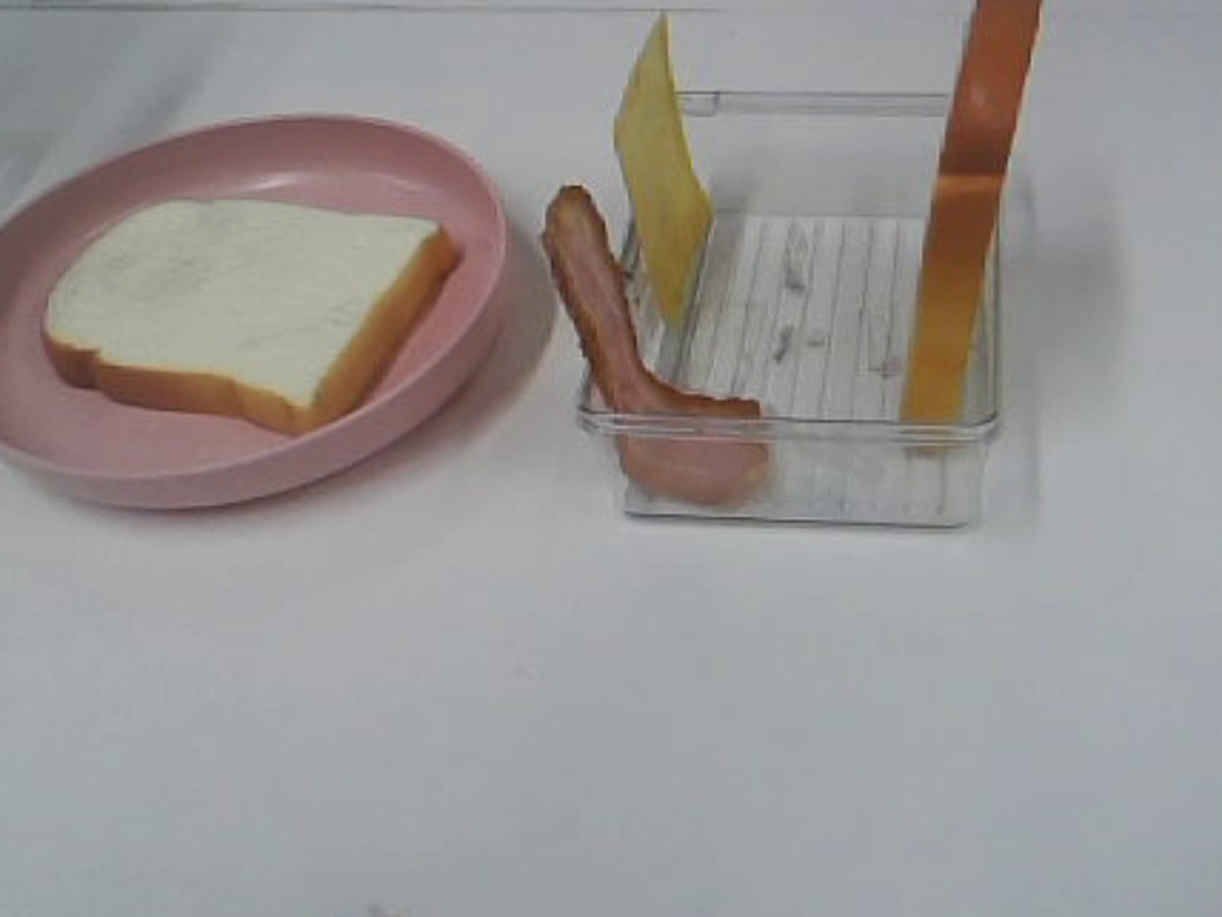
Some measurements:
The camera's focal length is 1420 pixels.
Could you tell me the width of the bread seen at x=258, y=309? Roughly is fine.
~13 centimeters
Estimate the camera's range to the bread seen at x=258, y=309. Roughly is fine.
~51 centimeters
